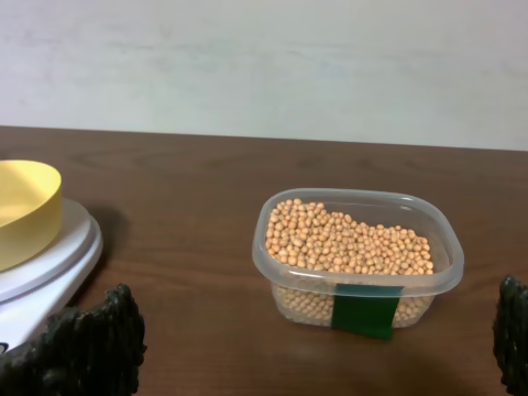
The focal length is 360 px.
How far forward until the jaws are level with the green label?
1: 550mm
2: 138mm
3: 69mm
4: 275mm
2
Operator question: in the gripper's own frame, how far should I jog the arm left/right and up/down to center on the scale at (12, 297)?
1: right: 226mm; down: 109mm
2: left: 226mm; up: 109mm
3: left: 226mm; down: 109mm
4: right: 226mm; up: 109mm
3
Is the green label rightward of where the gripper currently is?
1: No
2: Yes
2
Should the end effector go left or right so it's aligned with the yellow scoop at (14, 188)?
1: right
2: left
2
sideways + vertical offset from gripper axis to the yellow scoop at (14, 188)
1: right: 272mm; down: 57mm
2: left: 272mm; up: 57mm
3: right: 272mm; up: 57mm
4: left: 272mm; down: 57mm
4
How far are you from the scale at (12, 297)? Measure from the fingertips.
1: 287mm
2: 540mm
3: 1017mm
1
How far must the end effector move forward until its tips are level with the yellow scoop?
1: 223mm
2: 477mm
1
